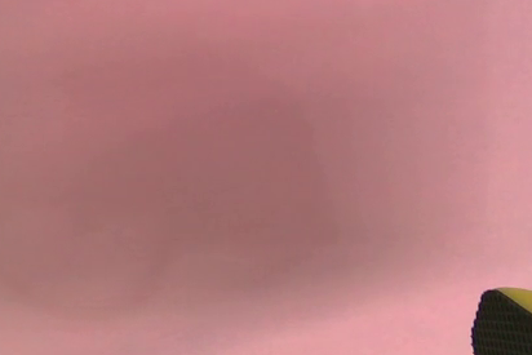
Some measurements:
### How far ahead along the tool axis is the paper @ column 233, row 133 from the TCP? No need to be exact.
5 cm ahead.

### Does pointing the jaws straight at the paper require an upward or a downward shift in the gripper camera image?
Shift up, then it points at the paper.

